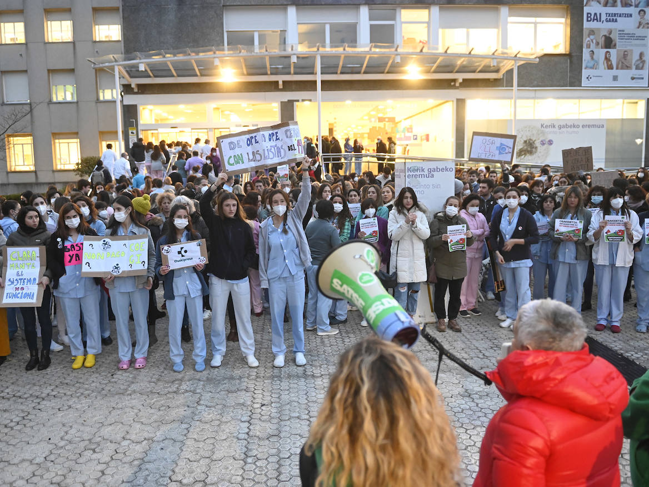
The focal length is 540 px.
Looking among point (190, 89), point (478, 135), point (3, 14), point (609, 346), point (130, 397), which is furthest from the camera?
point (3, 14)

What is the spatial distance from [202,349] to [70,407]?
5.20ft

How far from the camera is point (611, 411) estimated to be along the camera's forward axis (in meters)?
2.19

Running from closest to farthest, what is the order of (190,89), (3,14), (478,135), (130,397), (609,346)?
(130,397)
(609,346)
(478,135)
(190,89)
(3,14)

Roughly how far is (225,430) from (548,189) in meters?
9.96

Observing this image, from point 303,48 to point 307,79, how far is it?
4.47 m

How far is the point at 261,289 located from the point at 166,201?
7.45 feet

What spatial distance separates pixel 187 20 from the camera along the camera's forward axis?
24.6 m

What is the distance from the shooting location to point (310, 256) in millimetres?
6806

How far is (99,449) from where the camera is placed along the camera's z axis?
4.69m

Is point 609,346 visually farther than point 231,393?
Yes

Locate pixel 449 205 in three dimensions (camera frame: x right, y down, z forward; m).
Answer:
(1.79, -0.54, 7.85)

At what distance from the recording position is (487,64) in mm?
23563

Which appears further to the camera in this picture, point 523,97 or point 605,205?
point 523,97

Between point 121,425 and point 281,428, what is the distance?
1544 millimetres

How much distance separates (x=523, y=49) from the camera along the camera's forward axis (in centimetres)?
2619

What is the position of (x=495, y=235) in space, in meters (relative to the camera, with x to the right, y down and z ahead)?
(2.60, -0.12, 8.31)

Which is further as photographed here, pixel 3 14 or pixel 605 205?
pixel 3 14

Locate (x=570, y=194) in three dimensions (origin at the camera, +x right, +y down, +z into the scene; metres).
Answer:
(3.62, -0.71, 8.06)

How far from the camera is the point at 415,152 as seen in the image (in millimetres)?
28240

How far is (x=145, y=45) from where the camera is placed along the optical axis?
966 inches

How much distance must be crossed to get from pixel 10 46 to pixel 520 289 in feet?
107

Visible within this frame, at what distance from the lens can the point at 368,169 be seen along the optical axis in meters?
22.1
